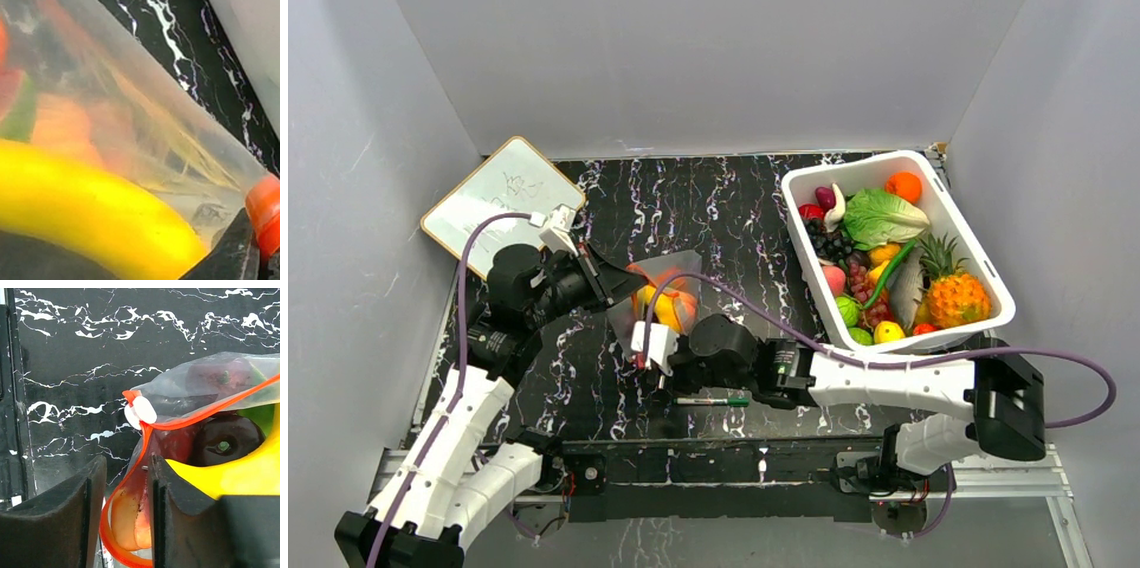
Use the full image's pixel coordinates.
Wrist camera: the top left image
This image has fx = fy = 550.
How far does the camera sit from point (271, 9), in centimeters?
47.1 centimeters

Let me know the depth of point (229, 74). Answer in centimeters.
53.9 centimeters

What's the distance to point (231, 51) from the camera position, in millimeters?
547 millimeters

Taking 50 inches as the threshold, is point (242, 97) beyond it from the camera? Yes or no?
no

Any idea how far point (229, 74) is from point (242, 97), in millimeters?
26 millimeters

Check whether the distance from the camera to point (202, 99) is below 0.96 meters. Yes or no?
yes

